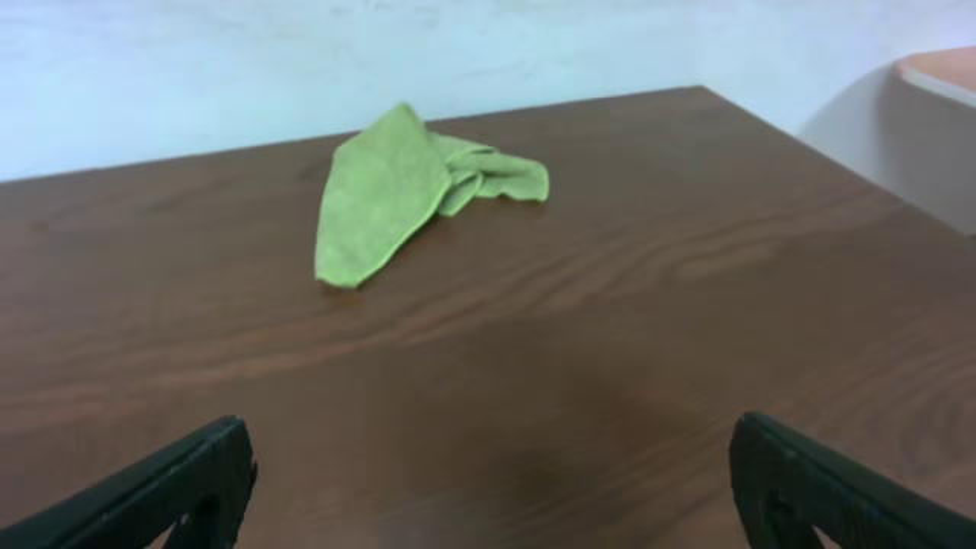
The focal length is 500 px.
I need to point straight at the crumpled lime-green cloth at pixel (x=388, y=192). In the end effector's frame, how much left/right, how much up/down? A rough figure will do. Go 3 inches to the left and 2 inches down.
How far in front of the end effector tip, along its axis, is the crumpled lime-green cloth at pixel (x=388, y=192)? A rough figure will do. 14 inches along the approach axis.
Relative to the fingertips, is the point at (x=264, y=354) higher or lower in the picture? In the picture, the point at (x=264, y=354) appears higher than the fingertips.
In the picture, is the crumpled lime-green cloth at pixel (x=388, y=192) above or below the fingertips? In the picture, the crumpled lime-green cloth at pixel (x=388, y=192) is above the fingertips.
